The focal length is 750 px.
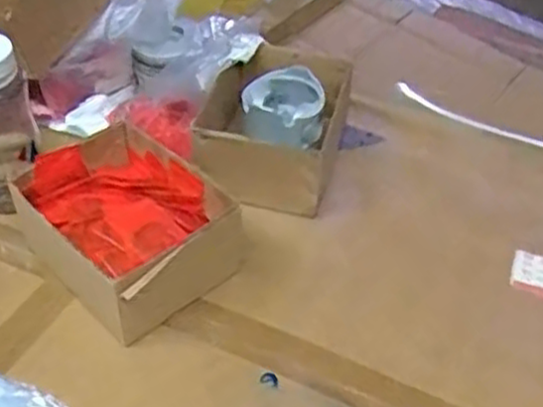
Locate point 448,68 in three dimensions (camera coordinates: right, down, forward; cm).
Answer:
(45.8, -34.9, 197.0)

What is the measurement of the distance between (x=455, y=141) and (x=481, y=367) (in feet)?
1.026

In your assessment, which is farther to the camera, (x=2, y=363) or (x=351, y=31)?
(x=351, y=31)

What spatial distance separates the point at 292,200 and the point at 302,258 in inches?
2.56

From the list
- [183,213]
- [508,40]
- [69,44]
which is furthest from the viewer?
[508,40]

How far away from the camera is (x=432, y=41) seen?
201.8 centimetres

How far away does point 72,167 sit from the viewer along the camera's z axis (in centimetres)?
73.4

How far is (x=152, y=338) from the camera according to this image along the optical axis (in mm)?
704

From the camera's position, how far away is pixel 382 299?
0.770m

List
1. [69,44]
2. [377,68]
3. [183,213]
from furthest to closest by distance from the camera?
[377,68] → [69,44] → [183,213]

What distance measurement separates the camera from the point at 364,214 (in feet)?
2.740

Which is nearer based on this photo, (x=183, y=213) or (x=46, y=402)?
(x=46, y=402)

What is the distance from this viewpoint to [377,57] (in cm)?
194.9

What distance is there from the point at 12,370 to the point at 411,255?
1.362 feet

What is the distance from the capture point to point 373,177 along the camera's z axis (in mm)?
868

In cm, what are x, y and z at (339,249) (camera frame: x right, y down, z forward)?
(7.3, 4.9, 80.7)

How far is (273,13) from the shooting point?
83.00 inches

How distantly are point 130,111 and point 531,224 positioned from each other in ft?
1.511

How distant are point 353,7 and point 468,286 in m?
1.446

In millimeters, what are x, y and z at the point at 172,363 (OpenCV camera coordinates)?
(-91, 147, 685)

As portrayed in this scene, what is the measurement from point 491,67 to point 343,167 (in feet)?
4.114

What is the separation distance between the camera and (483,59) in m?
2.004
